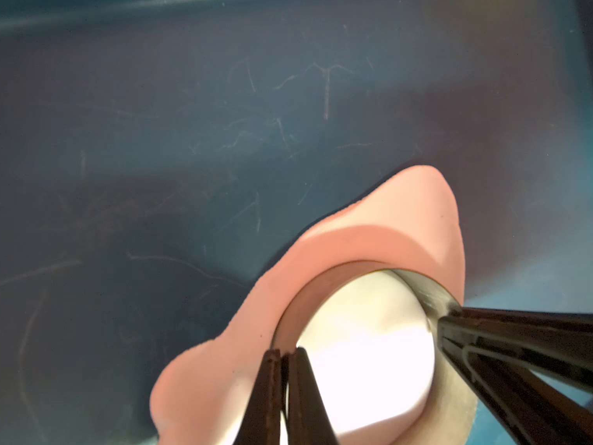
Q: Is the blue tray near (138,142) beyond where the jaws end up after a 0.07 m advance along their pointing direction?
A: no
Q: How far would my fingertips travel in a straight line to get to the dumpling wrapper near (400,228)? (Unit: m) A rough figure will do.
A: The fingertips are 0.07 m from the dumpling wrapper near (400,228).
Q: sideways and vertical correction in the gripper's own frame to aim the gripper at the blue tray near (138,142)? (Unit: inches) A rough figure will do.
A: To line the gripper up with the blue tray near (138,142) in its own frame, it should move 2 in to the left and 3 in up.
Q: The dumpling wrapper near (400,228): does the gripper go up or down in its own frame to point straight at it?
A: For pointing at the dumpling wrapper near (400,228), the required vertical shift in the end effector's frame is up.
